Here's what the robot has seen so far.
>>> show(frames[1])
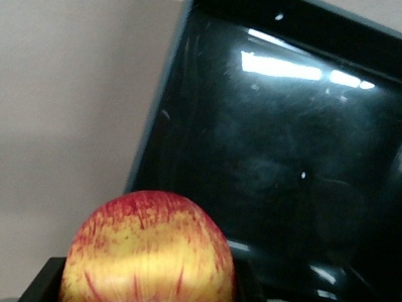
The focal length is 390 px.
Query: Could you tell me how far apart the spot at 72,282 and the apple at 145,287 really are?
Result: 25 millimetres.
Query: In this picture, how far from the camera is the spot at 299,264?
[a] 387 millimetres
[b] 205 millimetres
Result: a
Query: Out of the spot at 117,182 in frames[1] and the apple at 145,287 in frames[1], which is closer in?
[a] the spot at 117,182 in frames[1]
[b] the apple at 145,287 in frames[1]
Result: b
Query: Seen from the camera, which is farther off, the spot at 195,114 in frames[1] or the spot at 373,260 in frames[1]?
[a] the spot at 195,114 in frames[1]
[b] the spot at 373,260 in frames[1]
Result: b
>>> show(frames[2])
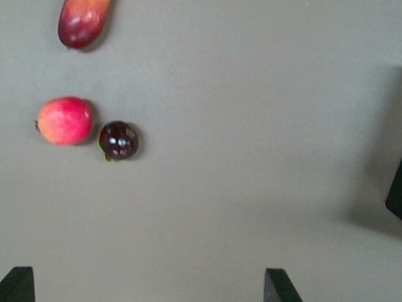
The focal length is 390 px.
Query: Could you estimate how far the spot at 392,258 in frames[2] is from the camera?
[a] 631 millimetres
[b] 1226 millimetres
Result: a
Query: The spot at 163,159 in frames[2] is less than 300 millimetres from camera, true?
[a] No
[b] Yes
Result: a
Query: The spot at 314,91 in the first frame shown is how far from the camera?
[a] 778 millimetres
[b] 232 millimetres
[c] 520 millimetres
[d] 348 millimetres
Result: d
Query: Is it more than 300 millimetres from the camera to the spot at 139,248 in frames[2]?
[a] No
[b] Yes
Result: b
